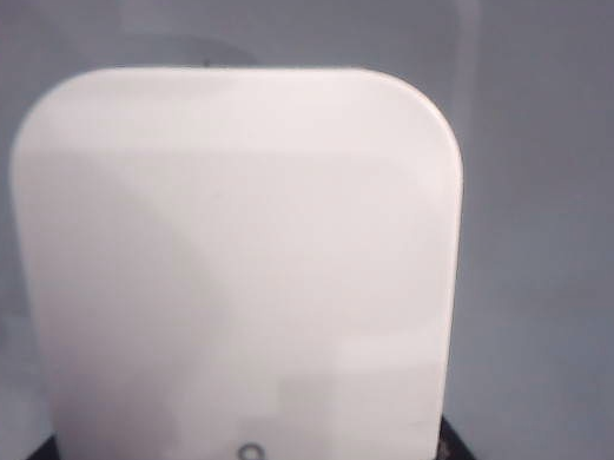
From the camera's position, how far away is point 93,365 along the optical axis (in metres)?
0.084

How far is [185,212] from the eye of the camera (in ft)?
0.259

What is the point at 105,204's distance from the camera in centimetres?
7.8

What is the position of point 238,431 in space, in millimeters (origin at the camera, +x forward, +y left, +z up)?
(89, 11, -33)

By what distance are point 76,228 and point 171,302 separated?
0.018 m

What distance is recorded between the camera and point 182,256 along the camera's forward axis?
8.1 cm

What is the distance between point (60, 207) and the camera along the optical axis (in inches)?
3.04

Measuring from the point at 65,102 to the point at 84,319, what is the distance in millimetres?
32

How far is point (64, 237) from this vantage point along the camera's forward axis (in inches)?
3.09

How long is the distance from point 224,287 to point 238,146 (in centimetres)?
2.2

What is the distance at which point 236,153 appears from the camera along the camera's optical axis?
78mm

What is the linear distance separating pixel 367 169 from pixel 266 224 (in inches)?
0.67

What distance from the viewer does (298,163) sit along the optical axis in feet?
0.258

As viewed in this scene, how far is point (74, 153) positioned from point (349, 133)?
0.128 ft

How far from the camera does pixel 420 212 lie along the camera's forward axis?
82 mm

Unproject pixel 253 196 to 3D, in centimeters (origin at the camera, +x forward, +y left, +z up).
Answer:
(7.9, 0.8, 0.5)

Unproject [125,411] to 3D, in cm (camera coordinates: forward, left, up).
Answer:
(8.6, 2.9, -2.9)

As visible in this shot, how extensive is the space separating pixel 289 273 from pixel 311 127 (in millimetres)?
22
